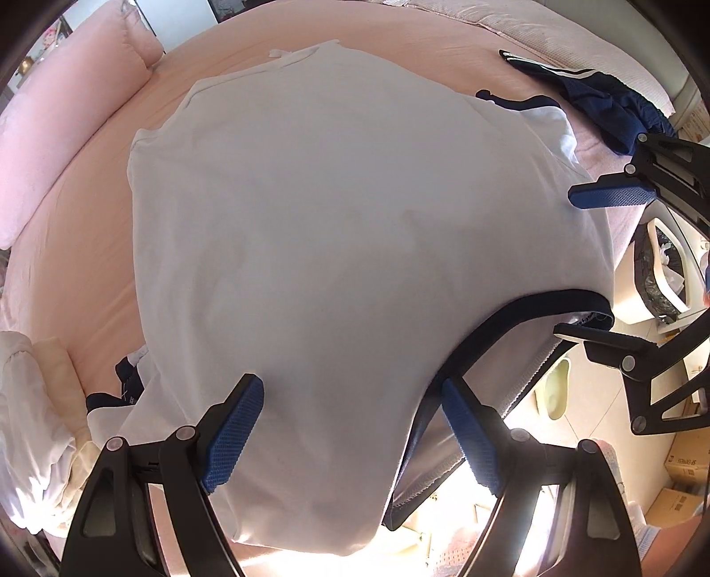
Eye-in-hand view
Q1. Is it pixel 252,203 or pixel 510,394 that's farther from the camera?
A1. Pixel 252,203.

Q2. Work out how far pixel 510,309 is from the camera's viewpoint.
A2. 112 millimetres.

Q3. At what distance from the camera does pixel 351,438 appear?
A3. 105 millimetres.

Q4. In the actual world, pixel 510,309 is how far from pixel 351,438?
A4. 92 millimetres.

